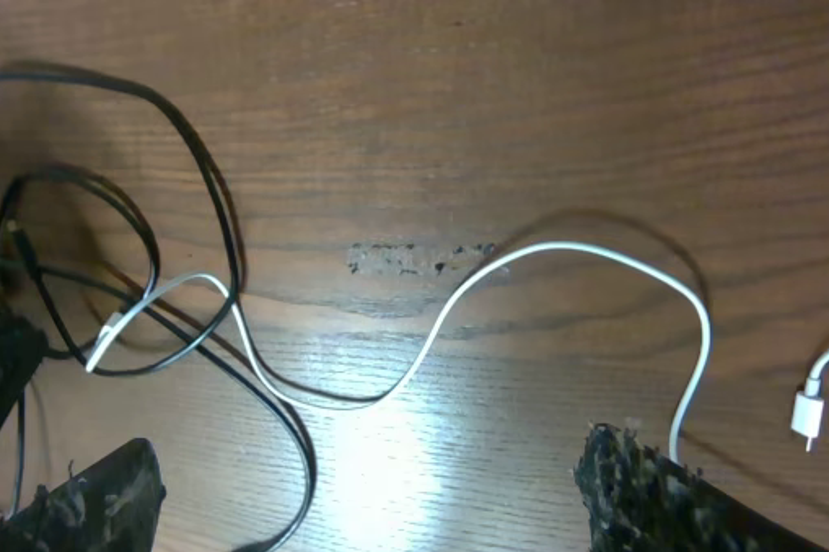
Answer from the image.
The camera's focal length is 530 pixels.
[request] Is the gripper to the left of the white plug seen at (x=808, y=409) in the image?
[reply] yes
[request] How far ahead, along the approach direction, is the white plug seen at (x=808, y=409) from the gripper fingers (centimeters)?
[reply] 11
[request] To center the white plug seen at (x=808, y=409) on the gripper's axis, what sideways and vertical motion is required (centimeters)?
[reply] 19 to the right and 7 down
